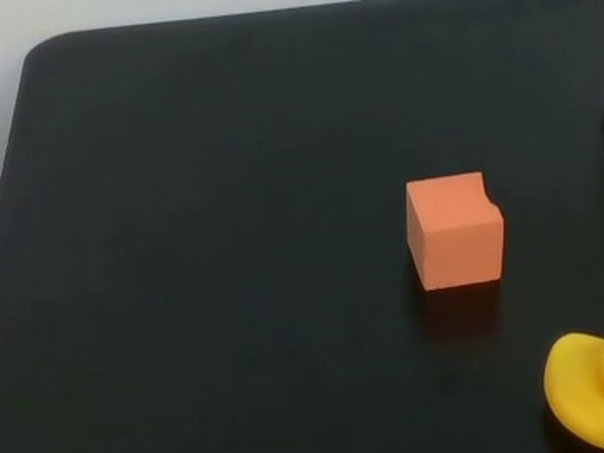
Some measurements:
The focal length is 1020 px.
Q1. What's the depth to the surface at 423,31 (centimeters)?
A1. 65.9 centimeters

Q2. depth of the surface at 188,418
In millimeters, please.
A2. 424 millimeters

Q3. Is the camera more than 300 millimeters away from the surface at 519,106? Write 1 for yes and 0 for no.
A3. 1

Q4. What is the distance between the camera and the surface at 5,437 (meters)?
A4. 0.427 meters

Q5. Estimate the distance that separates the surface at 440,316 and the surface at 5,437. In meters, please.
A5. 0.190 meters

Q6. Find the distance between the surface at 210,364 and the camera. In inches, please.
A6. 17.6 inches

